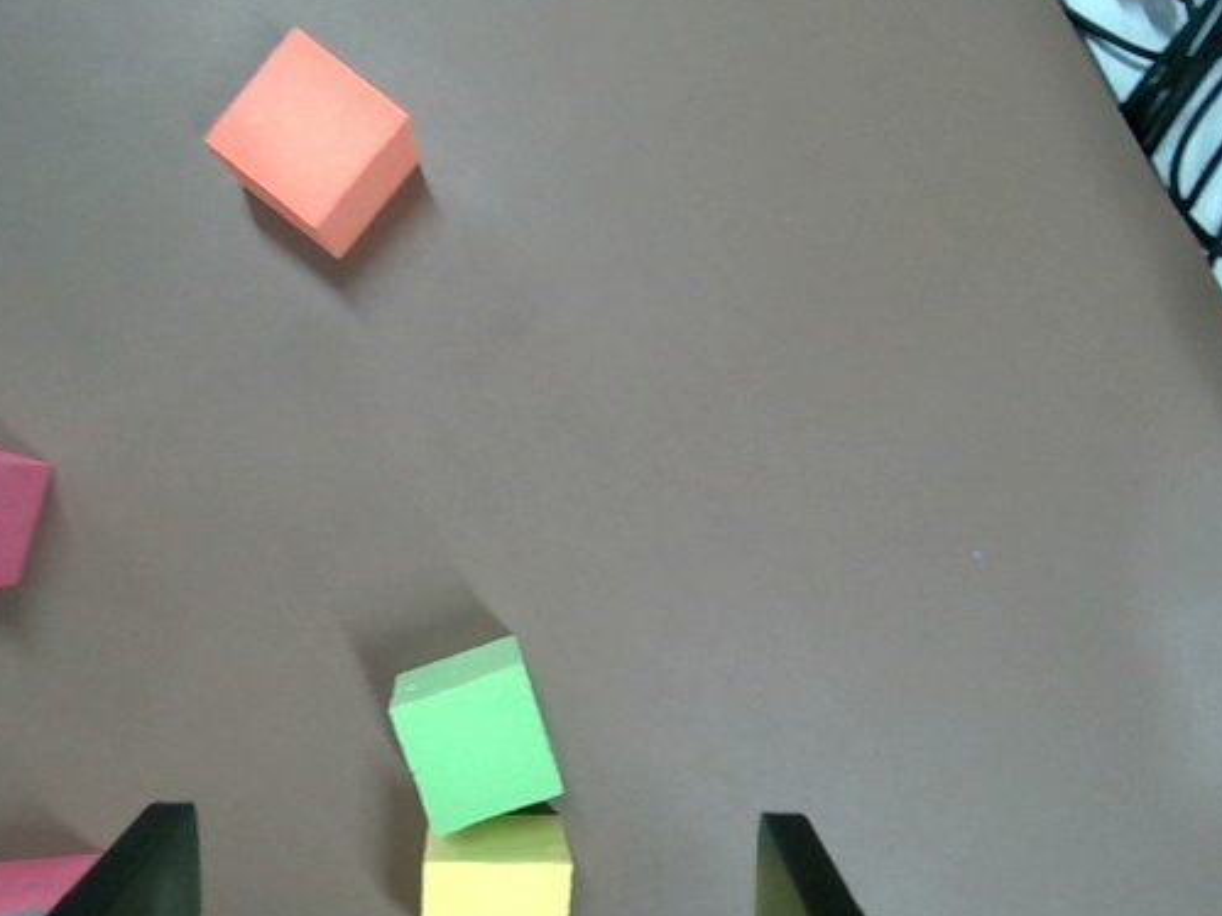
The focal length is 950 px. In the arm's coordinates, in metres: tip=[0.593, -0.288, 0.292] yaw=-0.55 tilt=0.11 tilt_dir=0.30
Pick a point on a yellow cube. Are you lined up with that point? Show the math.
Yellow cube: pixel (495, 878)
Spot straight below the gripper: (475, 628)
Error right in the image ≈ 0.005 m
Error up in the image ≈ -0.099 m
Image right, in the arm's axes = (cos(yaw), sin(yaw)) = (cos(-0.55), sin(-0.55)) = (0.853, -0.523)
Image up, in the arm's axes = (-sin(yaw), cos(yaw)) = (0.523, 0.853)
Move = error right × image right + error up × image up = 0.005 × (0.853, -0.523) + (-0.099) × (0.523, 0.853) = (-0.048, -0.087) m
Goal = tip + move = (0.593, -0.288) + (-0.048, -0.087) = (0.545, -0.375) m
Length of the move = √((-0.048)² + (-0.087)²) = 0.099 m
Lined up (within 0.02 m)? 0.099 ≥ 0.02, so no
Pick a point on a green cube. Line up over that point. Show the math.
Green cube: pixel (464, 711)
Spot straight below the gripper: (475, 628)
Error right in the image ≈ -0.006 m
Error up in the image ≈ -0.027 m
Image right, in the arm's axes = (cos(yaw), sin(yaw)) = (cos(-0.55), sin(-0.55)) = (0.853, -0.523)
Image up, in the arm's axes = (-sin(yaw), cos(yaw)) = (0.523, 0.853)
Move = error right × image right + error up × image up = -0.006 × (0.853, -0.523) + (-0.027) × (0.523, 0.853) = (-0.019, -0.020) m
Goal = tip + move = (0.593, -0.288) + (-0.019, -0.020) = (0.574, -0.308) m
Length of the move = √((-0.019)² + (-0.020)²) = 0.028 m
Lined up already (within 0.02 m)? 0.028 ≥ 0.02, so no
